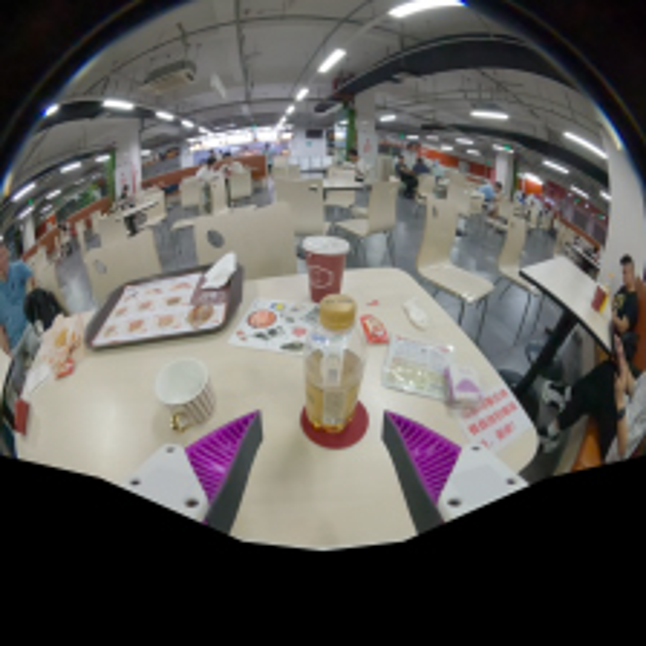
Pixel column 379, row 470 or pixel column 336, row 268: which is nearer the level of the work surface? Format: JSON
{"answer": "pixel column 379, row 470"}
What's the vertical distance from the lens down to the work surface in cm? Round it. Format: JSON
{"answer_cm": 30}
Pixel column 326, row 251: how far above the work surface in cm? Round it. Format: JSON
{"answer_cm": 12}
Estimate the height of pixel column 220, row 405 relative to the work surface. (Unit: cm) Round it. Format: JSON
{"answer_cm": 0}
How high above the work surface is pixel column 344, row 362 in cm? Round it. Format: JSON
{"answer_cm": 14}
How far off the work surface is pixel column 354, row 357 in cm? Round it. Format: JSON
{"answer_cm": 14}
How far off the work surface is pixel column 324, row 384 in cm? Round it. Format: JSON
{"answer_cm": 11}
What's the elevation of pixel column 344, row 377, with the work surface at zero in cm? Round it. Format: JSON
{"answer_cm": 12}
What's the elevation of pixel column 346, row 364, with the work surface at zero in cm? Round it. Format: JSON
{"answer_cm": 13}
